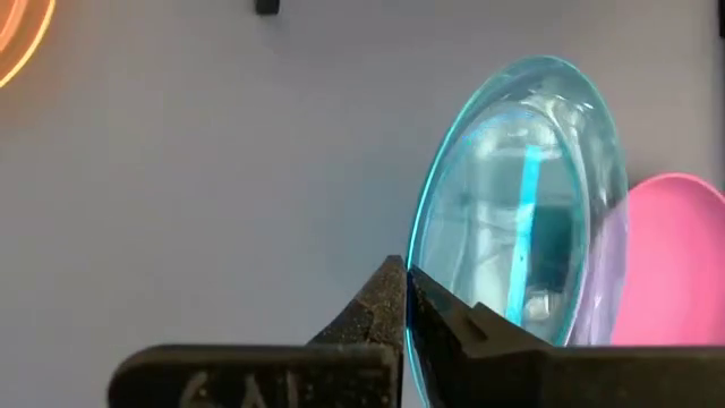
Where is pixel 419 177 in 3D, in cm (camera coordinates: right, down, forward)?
(3.3, -1.7, 21.8)

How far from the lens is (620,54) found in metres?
0.276

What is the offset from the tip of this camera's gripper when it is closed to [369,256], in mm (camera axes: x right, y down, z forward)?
(-7, 10, 99)

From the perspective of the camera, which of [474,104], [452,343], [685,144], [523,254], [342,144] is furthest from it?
[685,144]

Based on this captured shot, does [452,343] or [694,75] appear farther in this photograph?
[694,75]

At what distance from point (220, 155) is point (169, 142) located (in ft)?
0.075

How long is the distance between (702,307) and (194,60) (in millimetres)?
408

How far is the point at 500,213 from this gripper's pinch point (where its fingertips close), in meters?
0.060

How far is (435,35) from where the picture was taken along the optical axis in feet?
0.719

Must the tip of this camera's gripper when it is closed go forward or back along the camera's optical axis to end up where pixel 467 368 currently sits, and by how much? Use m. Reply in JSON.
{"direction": "back", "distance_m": 0.052}

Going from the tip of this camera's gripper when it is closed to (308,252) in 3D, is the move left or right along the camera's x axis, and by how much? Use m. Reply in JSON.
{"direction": "left", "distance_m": 0.040}

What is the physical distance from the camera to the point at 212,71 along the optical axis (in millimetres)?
176

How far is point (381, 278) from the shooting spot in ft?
0.294

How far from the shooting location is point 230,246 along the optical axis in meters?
0.181

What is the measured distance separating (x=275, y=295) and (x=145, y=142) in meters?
0.095

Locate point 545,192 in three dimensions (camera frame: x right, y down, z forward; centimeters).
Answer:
(7.6, -0.6, 15.4)

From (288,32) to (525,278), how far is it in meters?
0.164

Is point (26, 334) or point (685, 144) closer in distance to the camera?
point (26, 334)

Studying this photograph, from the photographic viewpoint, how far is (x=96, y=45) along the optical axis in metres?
0.158

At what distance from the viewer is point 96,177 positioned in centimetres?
16.0

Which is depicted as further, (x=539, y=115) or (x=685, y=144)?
(x=685, y=144)

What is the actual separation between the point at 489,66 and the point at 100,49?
0.211m

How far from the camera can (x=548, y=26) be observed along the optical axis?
25.1cm

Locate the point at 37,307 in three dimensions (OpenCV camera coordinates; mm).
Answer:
(-138, 43, 153)

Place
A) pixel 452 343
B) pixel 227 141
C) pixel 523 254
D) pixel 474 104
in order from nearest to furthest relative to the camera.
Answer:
pixel 452 343 → pixel 474 104 → pixel 523 254 → pixel 227 141

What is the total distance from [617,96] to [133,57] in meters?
0.318

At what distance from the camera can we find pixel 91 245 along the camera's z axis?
6.28 inches
